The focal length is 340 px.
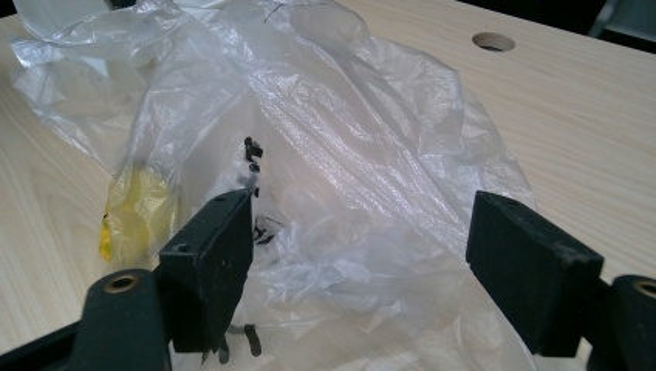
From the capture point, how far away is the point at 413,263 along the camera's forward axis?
18.2cm

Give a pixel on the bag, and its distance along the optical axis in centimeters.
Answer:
(333, 155), 19.2 centimeters

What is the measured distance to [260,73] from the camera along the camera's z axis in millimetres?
213

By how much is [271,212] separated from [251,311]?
0.06 m

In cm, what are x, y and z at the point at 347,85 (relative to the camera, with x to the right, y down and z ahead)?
(1.2, -6.0, 20.4)

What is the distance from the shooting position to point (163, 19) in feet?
0.86

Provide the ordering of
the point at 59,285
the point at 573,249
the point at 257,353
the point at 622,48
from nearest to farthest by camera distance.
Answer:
the point at 573,249
the point at 257,353
the point at 59,285
the point at 622,48

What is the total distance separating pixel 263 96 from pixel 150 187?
0.274ft

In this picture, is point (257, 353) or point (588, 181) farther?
point (588, 181)

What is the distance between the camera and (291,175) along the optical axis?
0.20 m

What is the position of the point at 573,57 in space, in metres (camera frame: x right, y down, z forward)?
(0.276, -0.143, 0.374)

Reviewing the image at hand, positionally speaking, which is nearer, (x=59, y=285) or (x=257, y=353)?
(x=257, y=353)

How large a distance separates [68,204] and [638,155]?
449mm

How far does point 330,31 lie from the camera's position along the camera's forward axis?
25.5cm

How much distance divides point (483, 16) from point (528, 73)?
0.14 metres

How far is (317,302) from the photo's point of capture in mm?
174

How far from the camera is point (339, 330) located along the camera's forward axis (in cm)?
17.3

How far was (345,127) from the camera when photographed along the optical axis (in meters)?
0.20
